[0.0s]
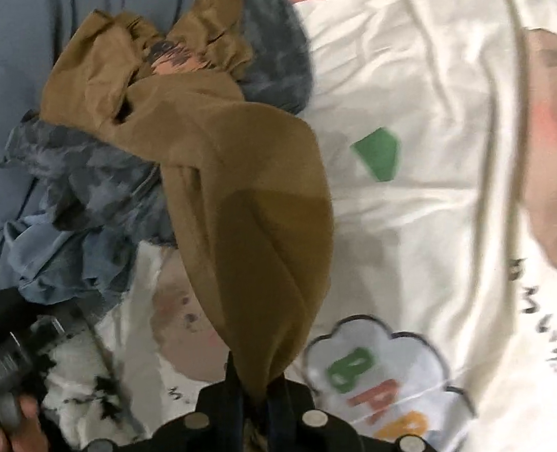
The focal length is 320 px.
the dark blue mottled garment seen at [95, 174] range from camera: 359 mm
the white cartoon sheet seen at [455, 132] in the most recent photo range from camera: 221 mm
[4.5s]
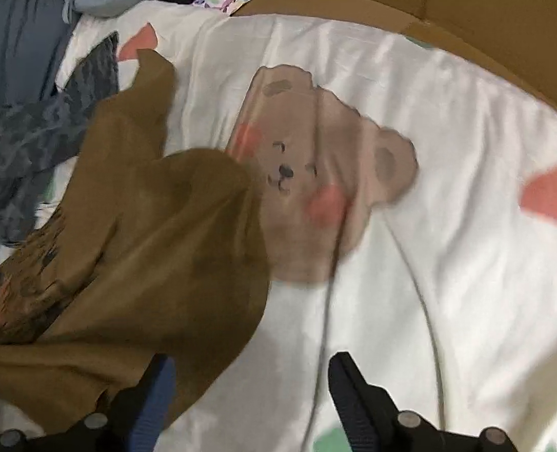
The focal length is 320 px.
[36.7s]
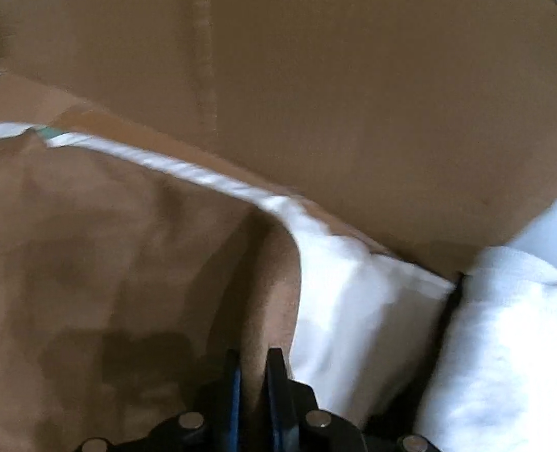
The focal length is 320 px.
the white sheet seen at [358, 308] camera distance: 196 mm
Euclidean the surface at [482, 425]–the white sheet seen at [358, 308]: 112 mm
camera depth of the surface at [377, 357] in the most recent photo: 181 mm
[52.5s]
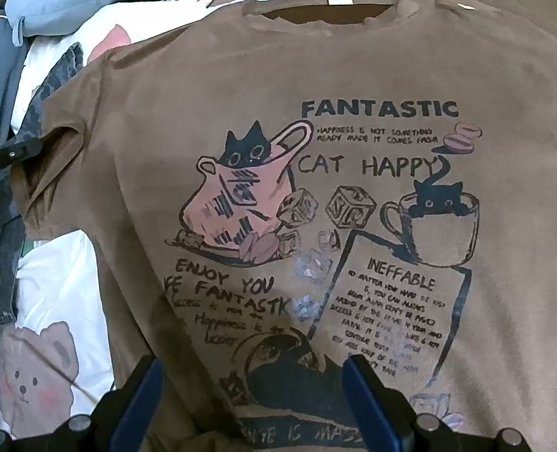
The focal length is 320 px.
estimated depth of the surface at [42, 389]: 249 mm
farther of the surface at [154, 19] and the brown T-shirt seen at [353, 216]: the surface at [154, 19]
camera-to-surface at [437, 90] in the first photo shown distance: 234 mm
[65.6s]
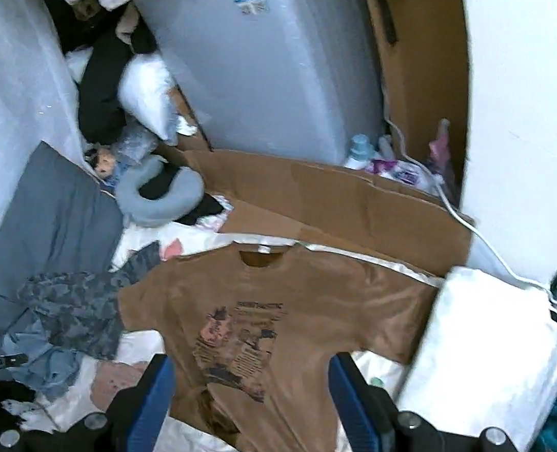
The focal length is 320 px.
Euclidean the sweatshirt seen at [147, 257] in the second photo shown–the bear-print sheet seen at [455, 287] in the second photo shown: 263 mm
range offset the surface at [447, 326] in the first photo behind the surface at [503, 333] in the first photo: 29 mm
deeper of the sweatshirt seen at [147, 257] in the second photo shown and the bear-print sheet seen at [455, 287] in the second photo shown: the sweatshirt
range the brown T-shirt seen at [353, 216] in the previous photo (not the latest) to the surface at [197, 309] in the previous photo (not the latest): 112 mm
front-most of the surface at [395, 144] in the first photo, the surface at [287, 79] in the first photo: the surface at [395, 144] in the first photo
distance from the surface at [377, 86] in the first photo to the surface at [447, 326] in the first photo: 218 mm
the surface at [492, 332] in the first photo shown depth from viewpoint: 174 mm
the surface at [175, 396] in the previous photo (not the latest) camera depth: 178 mm
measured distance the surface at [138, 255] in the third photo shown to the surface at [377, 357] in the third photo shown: 167 mm
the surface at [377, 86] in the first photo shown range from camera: 273 mm
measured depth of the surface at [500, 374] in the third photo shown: 105 mm
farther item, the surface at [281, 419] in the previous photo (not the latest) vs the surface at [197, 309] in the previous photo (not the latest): the surface at [197, 309] in the previous photo (not the latest)
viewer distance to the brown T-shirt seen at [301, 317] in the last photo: 680 mm
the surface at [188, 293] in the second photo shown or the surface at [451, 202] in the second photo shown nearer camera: the surface at [451, 202] in the second photo shown
